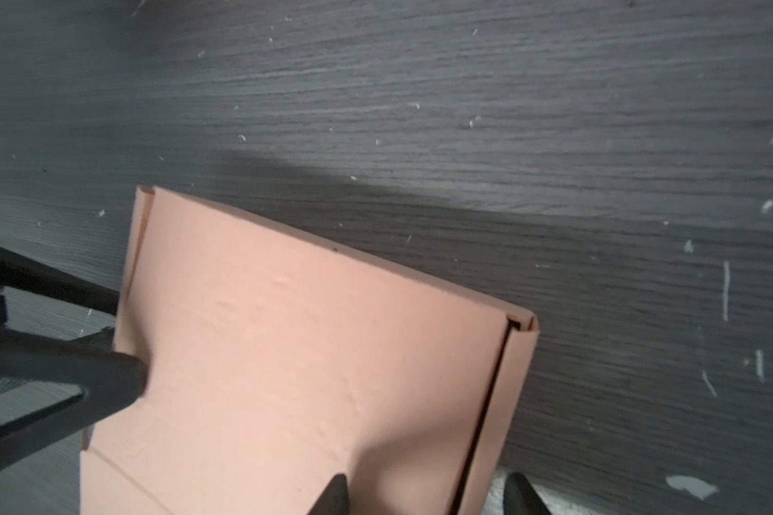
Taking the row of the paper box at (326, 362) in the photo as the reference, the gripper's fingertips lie below it.
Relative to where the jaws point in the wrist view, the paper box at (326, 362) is 0.024 metres up.
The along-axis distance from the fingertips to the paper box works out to 0.023 metres.
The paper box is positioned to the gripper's left.
